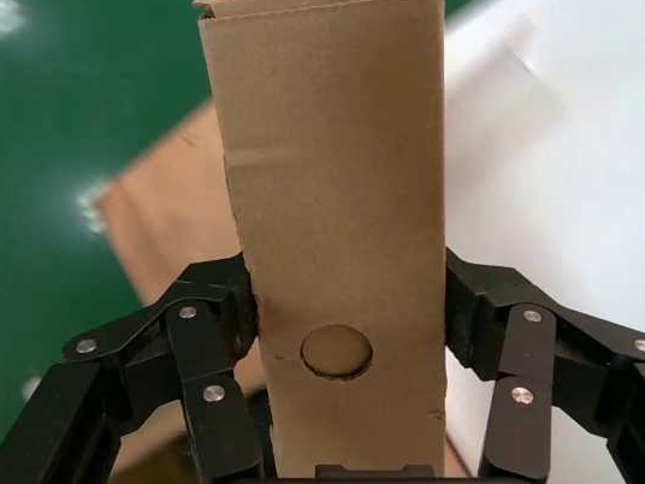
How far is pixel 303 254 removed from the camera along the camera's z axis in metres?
0.14

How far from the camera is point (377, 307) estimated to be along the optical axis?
0.14 metres

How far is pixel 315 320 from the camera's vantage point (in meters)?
0.14

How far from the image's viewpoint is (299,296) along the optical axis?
0.14 m

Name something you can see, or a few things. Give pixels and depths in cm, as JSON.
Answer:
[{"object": "box", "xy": [332, 177], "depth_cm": 12.7}]

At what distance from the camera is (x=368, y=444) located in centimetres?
15.9

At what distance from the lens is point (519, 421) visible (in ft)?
0.29

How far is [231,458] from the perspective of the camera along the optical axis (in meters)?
0.08

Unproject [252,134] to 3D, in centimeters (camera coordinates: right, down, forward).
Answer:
(-1.7, -2.6, 12.4)

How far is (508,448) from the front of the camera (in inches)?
3.32

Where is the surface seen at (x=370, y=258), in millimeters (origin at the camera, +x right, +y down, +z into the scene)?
(12, 4, 135)
